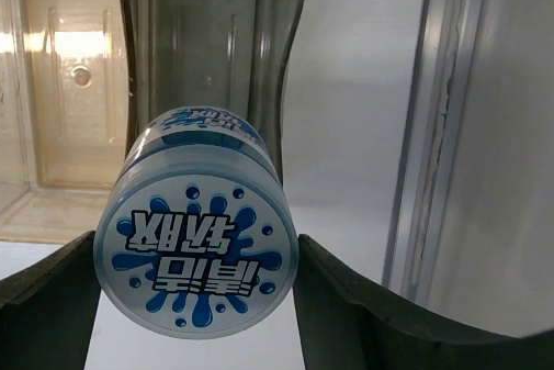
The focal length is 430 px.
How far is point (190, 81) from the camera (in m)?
0.26
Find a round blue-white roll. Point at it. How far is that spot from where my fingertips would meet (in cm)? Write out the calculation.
Where the fingertips would meet: pixel (196, 242), depth: about 14.9 cm
Round blue-white roll: pixel (198, 249), depth: about 12.1 cm
Ahead = object depth - fingertip depth = 12.1 - 14.9 = -2.8 cm
Right of the fingertips: about 0.1 cm
Down from the fingertips: about -0.1 cm
Distance = sqrt(ahead^2 + right^2 + down^2) = sqrt((-2.8)^2 + 0.1^2 + (-0.1)^2) = 2.8 cm
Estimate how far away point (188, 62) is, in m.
0.26
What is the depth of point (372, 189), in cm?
28.9
